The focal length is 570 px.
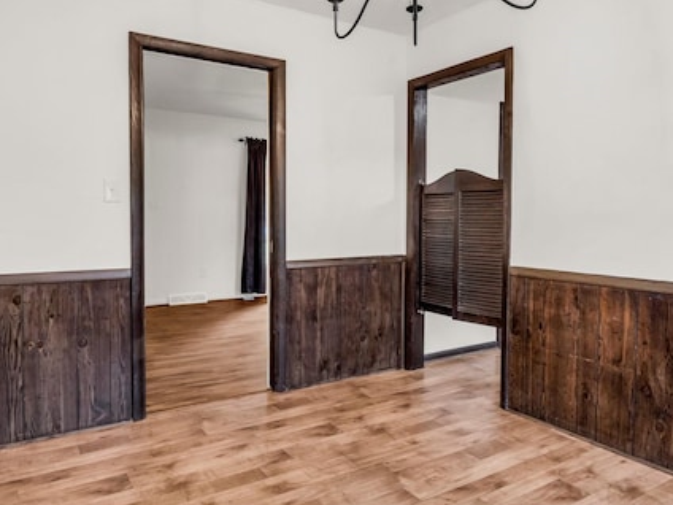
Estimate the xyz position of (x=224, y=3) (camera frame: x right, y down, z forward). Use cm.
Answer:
(-65, -144, 339)

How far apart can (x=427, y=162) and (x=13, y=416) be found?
10.0 feet

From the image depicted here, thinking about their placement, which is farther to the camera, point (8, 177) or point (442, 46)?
point (442, 46)

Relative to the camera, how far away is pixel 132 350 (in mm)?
3134

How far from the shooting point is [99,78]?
3.03 metres

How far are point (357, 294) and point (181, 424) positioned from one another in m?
1.47

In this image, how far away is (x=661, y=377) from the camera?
250 cm

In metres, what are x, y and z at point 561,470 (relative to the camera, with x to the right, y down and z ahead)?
(1.00, 0.97, 2.45)

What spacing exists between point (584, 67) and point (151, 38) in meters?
2.28

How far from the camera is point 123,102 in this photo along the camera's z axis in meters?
3.08

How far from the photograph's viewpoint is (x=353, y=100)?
3.91 metres

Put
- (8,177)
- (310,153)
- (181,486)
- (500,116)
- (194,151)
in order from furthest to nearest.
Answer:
(194,151) → (500,116) → (310,153) → (8,177) → (181,486)

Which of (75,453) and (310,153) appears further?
(310,153)

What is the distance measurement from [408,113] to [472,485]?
8.71ft

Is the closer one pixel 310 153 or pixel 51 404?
pixel 51 404

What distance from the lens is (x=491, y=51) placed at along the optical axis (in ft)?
11.2

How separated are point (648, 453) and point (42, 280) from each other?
9.98ft

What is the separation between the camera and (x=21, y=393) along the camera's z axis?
9.33 ft

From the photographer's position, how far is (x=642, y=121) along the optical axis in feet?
8.56

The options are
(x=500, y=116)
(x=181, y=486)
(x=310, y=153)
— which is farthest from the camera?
(x=500, y=116)

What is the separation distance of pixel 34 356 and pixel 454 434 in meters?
2.17

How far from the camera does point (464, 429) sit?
2946 millimetres

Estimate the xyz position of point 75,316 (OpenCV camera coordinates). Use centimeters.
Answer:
(-135, 34, 298)
